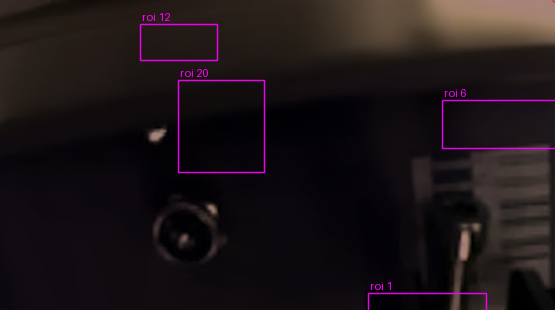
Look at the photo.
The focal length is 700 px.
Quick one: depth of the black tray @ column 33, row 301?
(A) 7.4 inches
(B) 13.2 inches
A
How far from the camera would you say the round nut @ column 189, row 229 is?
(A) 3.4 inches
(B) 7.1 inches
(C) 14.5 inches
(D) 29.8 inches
B
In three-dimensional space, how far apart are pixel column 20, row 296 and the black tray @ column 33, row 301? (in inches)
0.2 inches
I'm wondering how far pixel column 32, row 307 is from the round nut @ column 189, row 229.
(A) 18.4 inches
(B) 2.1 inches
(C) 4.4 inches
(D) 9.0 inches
B
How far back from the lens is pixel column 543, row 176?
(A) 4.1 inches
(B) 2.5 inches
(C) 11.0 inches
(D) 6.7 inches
D
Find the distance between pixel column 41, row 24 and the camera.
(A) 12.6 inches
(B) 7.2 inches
B
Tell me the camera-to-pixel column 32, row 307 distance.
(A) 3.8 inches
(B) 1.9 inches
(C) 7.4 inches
C
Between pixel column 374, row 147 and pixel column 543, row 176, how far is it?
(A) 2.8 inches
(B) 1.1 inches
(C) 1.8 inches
C
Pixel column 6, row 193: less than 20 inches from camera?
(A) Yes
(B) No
A
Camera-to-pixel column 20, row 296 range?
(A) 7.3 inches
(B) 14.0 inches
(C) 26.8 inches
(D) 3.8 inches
A
